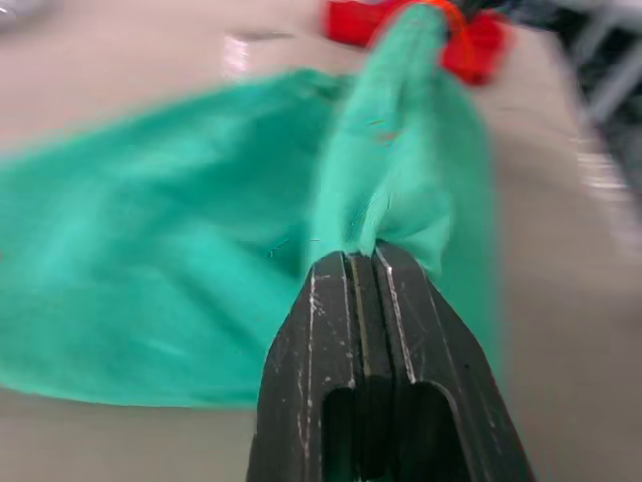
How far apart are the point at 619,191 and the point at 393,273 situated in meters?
0.414

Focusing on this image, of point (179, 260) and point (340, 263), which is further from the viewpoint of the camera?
point (179, 260)

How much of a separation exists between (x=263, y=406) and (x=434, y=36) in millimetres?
205

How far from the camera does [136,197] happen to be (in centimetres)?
21.5

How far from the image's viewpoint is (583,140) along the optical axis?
43.6 centimetres

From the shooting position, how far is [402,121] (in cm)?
15.4

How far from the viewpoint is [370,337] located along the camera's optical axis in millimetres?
62

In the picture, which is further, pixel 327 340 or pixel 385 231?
pixel 385 231

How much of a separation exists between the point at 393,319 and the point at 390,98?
0.124m

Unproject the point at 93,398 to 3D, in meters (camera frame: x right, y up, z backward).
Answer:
(-0.096, -0.067, -0.164)

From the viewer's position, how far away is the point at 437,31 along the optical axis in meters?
0.205

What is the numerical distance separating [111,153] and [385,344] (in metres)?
0.234

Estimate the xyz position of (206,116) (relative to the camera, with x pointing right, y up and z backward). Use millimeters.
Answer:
(-77, 82, -264)

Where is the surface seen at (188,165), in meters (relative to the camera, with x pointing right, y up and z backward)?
(-0.079, 0.044, -0.236)

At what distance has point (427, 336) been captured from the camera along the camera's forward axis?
0.198 feet

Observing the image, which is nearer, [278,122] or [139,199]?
[139,199]

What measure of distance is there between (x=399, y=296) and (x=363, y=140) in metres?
0.089

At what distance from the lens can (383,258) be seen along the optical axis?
7.6 centimetres

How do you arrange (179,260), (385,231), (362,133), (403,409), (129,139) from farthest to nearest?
1. (129,139)
2. (179,260)
3. (362,133)
4. (385,231)
5. (403,409)

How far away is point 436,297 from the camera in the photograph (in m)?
0.067

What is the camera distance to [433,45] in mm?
197

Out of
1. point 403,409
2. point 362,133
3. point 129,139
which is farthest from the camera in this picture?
point 129,139

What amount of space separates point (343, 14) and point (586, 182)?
1.002 ft
